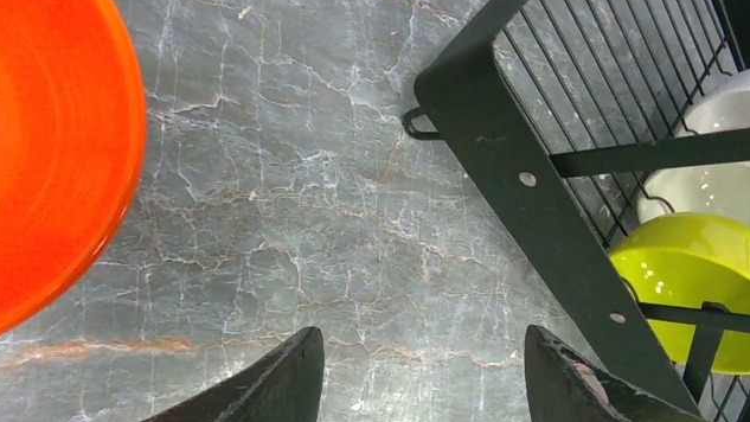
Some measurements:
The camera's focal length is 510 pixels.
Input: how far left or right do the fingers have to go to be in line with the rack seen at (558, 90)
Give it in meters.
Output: 0.084m right
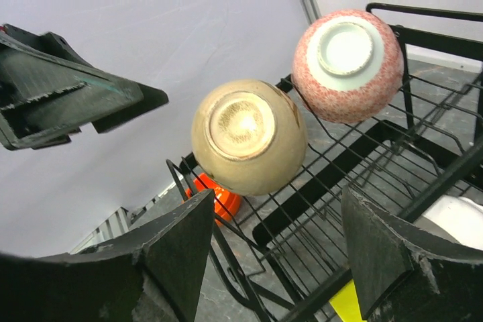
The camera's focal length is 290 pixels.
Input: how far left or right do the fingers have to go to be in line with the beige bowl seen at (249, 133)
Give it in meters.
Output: 0.024m left
